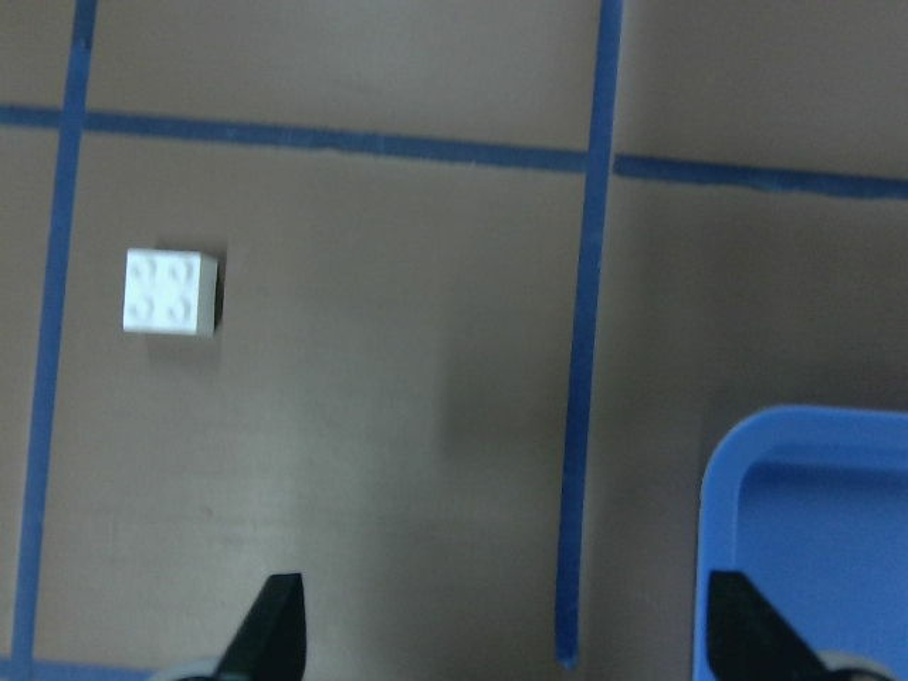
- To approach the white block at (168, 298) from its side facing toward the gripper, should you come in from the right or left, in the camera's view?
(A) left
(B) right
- B
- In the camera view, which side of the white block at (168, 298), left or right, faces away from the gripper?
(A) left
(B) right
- A
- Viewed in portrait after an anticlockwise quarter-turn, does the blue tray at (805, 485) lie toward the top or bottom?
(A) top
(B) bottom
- A
